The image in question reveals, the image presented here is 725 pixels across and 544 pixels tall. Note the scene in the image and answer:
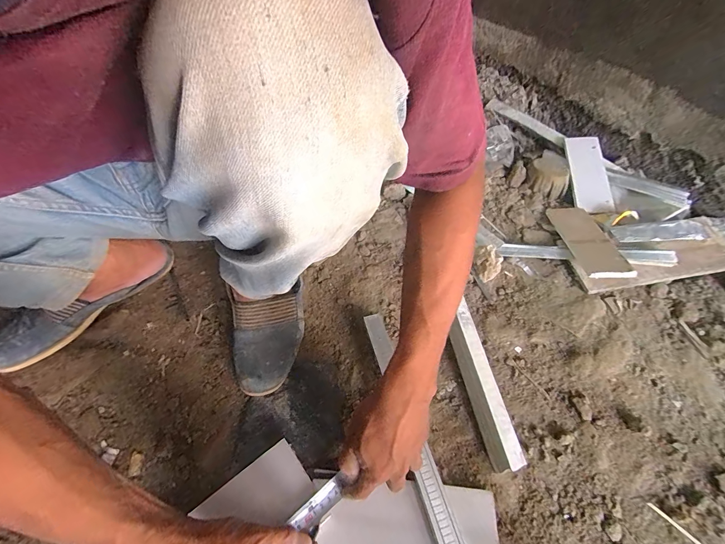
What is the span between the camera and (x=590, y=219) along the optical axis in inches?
26.74

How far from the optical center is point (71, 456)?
0.248m

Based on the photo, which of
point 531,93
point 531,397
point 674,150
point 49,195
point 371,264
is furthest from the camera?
point 531,93

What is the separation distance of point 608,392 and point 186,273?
0.703 meters

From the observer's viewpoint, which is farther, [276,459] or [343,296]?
[343,296]

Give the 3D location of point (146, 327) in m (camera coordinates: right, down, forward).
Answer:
(-0.335, 0.086, 0.510)

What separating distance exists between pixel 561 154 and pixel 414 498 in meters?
0.807

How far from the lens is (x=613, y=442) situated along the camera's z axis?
1.495 ft

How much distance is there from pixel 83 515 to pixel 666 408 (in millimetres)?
712

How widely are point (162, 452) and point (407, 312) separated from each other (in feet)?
1.214

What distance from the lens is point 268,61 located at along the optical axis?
117 millimetres

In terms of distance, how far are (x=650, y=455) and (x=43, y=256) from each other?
32.37 inches

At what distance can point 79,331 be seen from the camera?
1.592ft

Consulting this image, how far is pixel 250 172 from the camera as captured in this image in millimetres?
138

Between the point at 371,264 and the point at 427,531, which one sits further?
the point at 371,264

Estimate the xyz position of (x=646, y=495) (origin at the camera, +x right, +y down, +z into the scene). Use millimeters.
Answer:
(372, 293, 433)

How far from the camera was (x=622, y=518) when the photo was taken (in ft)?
1.377

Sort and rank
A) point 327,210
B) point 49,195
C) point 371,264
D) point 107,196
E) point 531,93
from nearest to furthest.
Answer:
point 327,210
point 49,195
point 107,196
point 371,264
point 531,93

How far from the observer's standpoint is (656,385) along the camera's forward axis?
52.0 centimetres

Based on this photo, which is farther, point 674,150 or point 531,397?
point 674,150

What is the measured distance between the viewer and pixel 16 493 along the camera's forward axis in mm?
222

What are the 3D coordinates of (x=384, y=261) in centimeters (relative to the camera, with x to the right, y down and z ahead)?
(4.1, -2.0, 60.7)

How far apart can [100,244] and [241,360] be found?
242 millimetres
